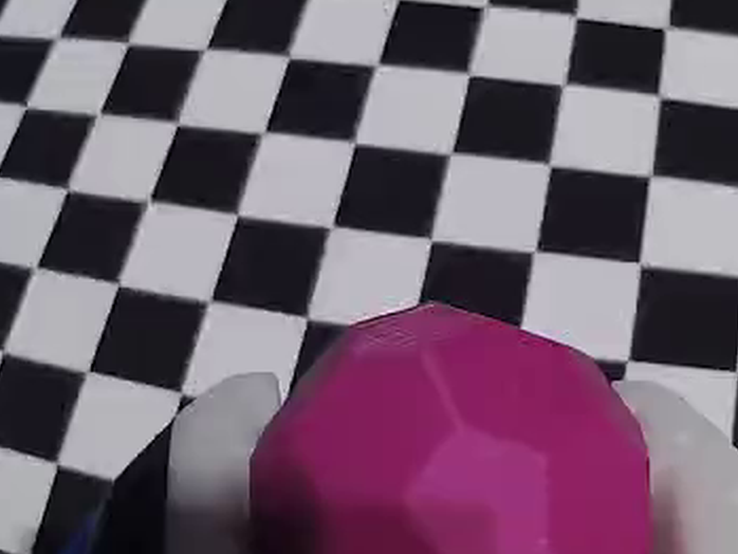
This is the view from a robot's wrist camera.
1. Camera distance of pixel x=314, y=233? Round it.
23 centimeters
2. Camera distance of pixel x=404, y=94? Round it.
24 centimeters
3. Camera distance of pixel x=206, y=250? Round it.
23 centimeters
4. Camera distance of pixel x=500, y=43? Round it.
25 centimeters
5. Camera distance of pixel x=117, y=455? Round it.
21 centimeters
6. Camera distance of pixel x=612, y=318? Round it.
21 centimeters
